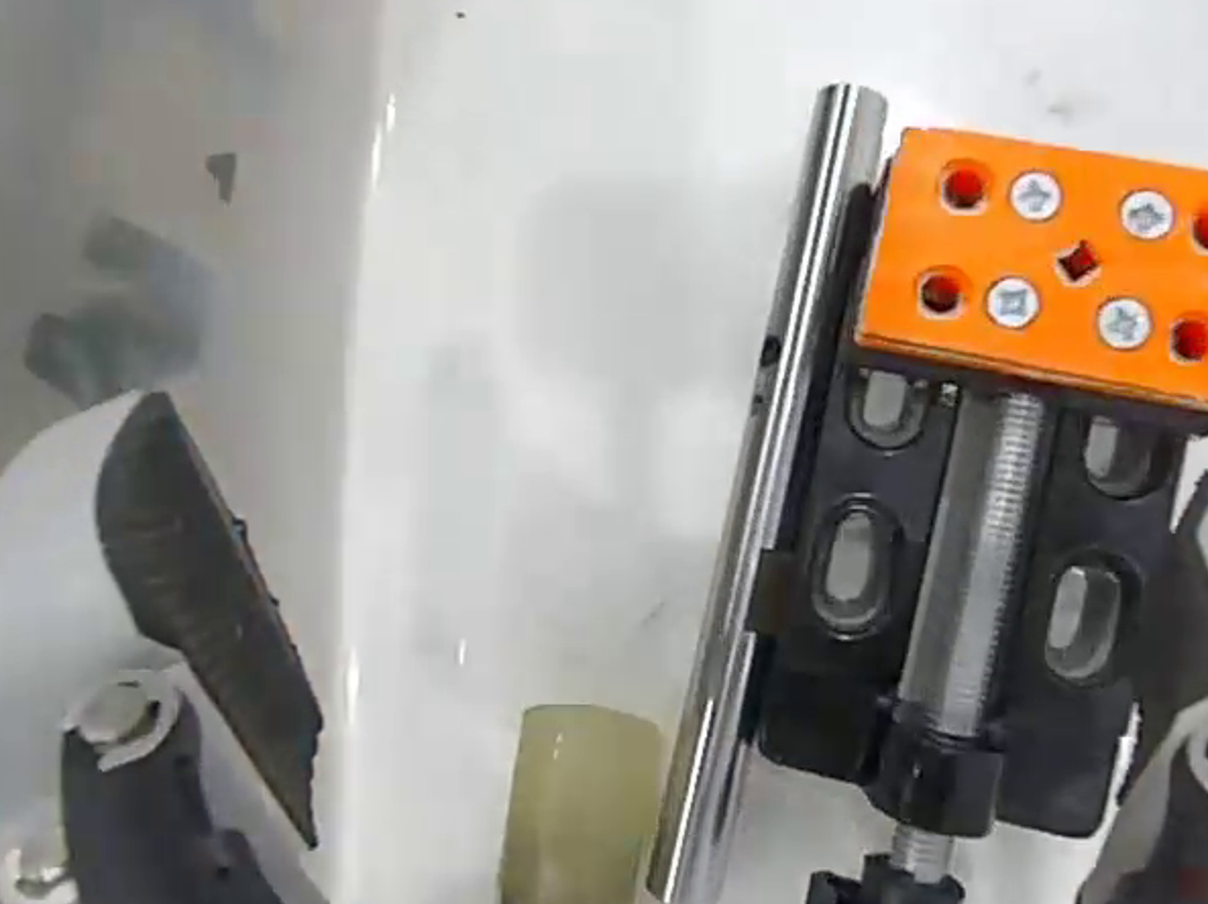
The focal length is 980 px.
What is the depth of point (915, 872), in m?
0.135
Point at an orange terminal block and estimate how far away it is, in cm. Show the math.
Location: (1105, 273)
Endpoints: (1061, 382), (1097, 153)
Size in the image = √((1097 − 1061)² + (382 − 153)²) = 232 px
Physical size ≈ 3.1 cm
Distance from the camera = focal length × physical size / size in the image = 980 × 3.1 / 232 = 13.1 cm
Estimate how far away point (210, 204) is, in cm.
16.7
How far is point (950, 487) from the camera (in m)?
0.138
